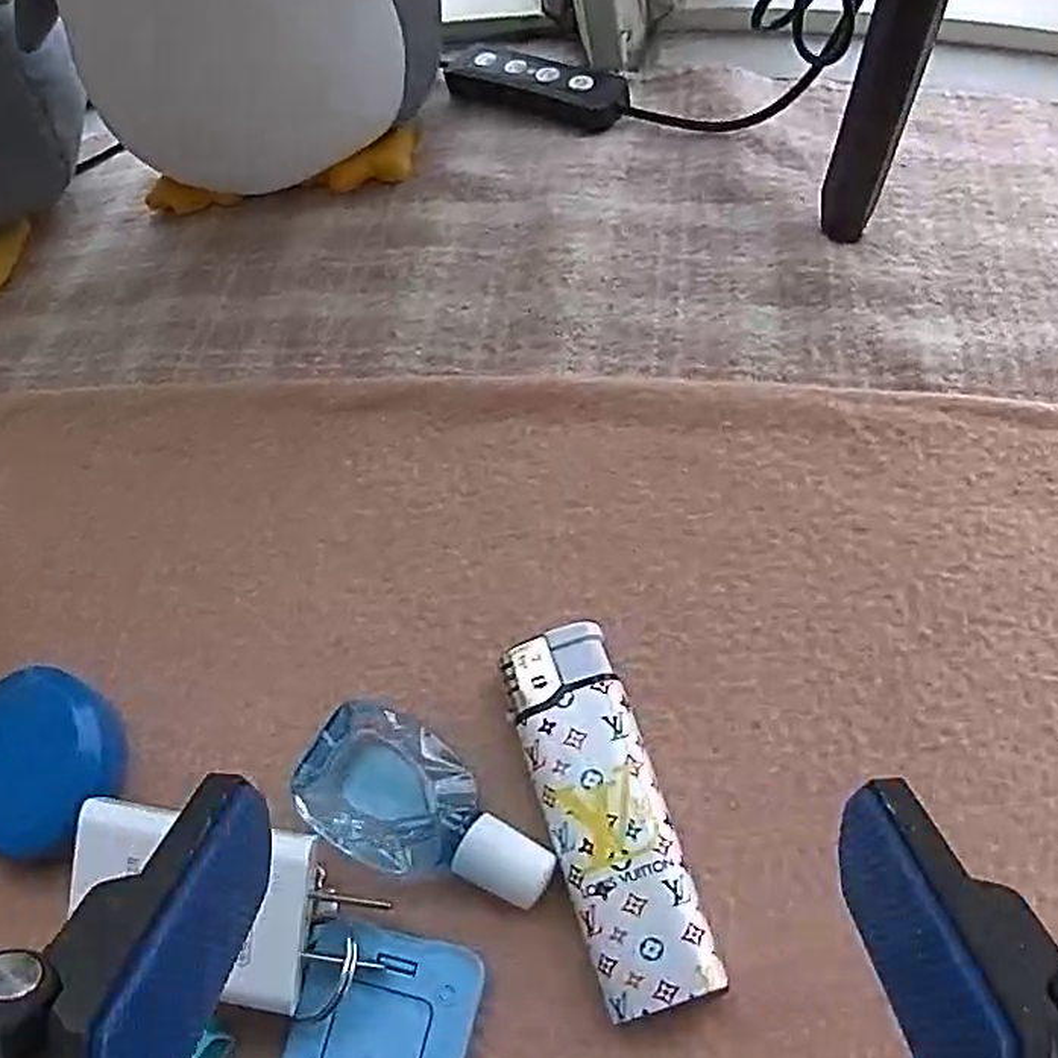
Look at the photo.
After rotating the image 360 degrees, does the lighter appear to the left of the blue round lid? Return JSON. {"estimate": "no"}
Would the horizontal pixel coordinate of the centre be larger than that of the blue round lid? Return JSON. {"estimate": "yes"}
